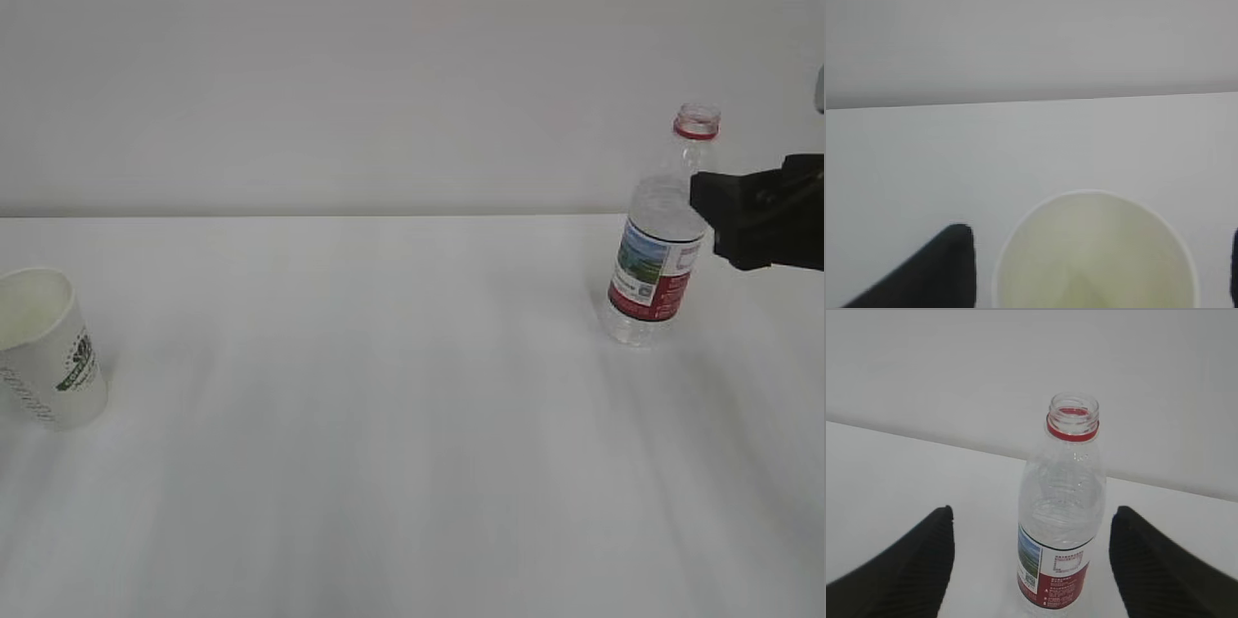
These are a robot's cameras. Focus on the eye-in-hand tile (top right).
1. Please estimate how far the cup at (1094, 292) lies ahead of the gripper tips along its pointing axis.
0.117 m
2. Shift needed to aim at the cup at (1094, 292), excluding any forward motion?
0.003 m to the left and 0.105 m down
